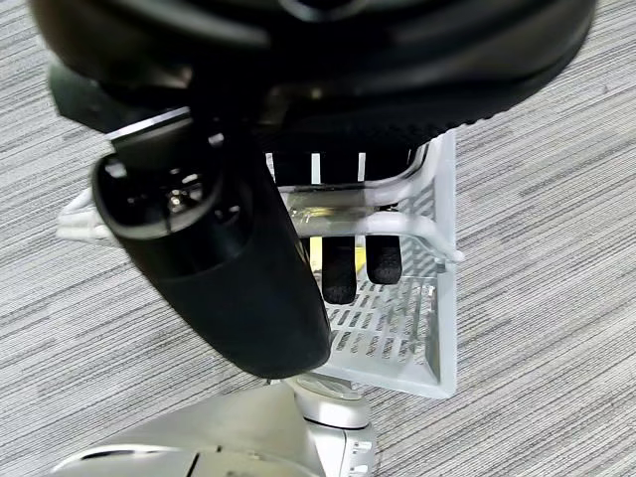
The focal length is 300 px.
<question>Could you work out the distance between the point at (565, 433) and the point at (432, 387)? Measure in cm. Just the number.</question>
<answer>53</answer>
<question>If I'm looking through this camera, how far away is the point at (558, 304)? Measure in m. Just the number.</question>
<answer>0.59</answer>
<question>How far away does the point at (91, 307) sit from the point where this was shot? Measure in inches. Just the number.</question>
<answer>24</answer>
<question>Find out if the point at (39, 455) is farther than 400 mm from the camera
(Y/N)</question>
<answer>Y</answer>
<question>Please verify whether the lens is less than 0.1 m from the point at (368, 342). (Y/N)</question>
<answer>N</answer>
